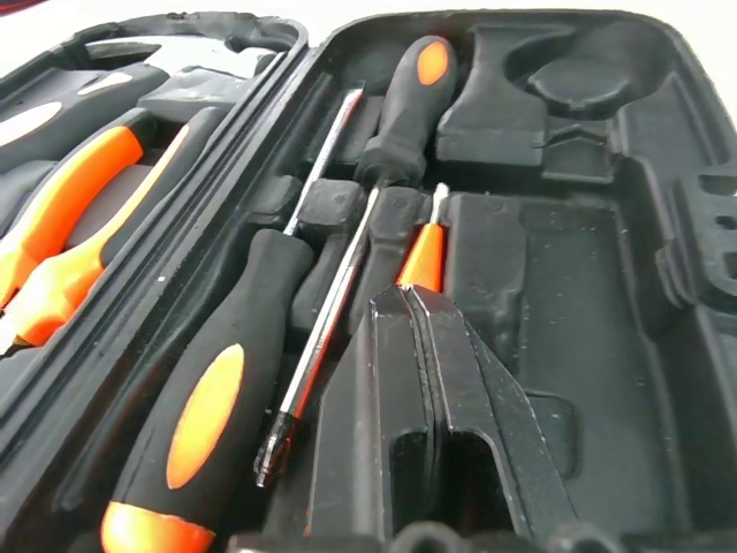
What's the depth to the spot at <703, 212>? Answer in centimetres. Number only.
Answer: 11.0
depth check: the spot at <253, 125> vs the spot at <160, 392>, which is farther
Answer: spot at <253, 125>
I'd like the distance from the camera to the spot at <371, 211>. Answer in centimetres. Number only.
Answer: 13.6
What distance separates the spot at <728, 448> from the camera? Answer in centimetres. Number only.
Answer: 8.3
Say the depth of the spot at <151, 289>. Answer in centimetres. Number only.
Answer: 11.8
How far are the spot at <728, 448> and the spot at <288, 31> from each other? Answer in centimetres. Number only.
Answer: 22.9
